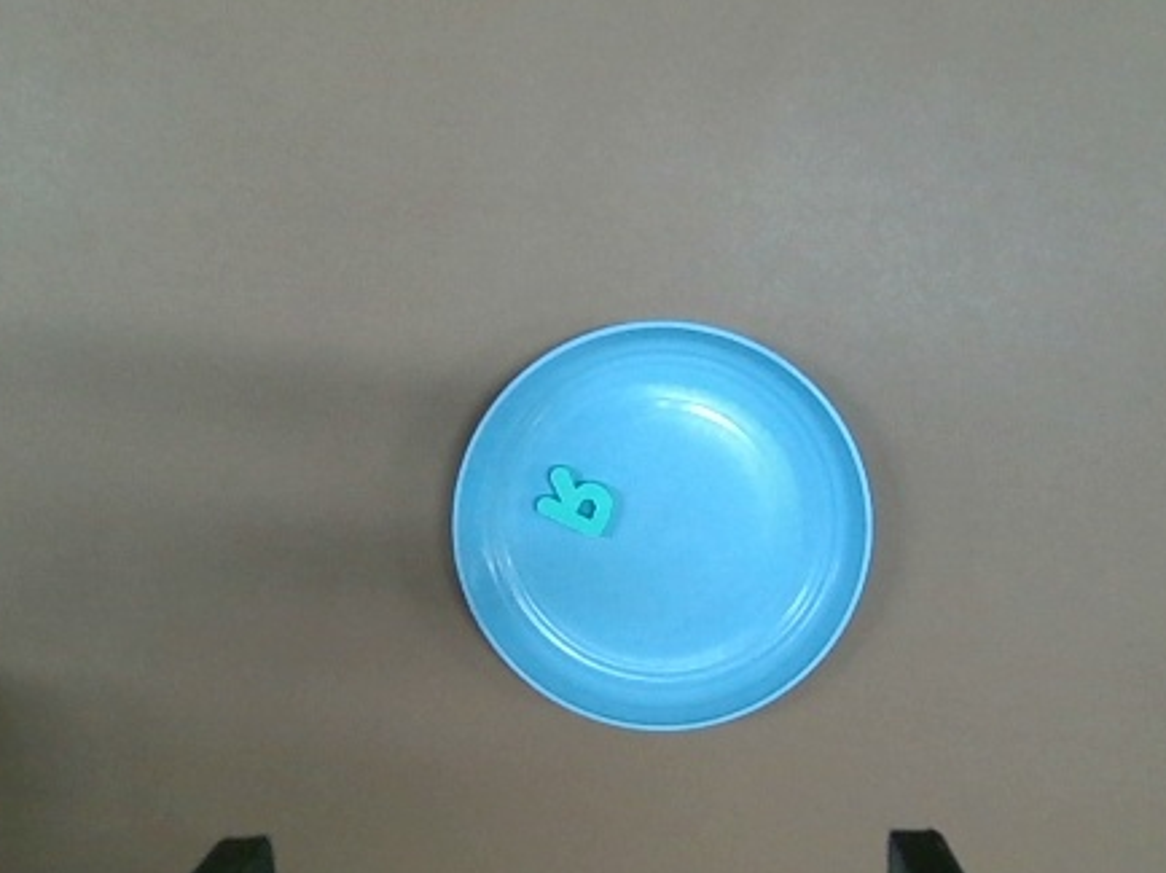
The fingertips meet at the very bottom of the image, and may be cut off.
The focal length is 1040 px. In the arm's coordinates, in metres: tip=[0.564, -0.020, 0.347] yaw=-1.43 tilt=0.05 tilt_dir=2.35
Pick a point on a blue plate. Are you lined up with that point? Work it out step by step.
Blue plate: at (662, 525)
Going straight down, the gripper lands at: (651, 489)
Offset right in the picture: about 0.005 m
Offset up in the picture: about -0.018 m
Picture right, in the arm's axes = (cos(yaw), sin(yaw)) = (cos(-1.43), sin(-1.43)) = (0.140, -0.990)
Picture up, in the arm's axes = (-sin(yaw), cos(yaw)) = (0.990, 0.140)
Move = offset right * picture right + offset up * picture up = 0.005 * (0.140, -0.990) + (-0.018) * (0.990, 0.140) = (-0.017, -0.007) m
Goal = tip + move = (0.564, -0.020) + (-0.017, -0.007) = (0.547, -0.027) m
Length of the move = sqrt((-0.017)^2 + (-0.007)^2) = 0.018 m
Lined up (within 0.02 m)? 0.018 < 0.02, so yes
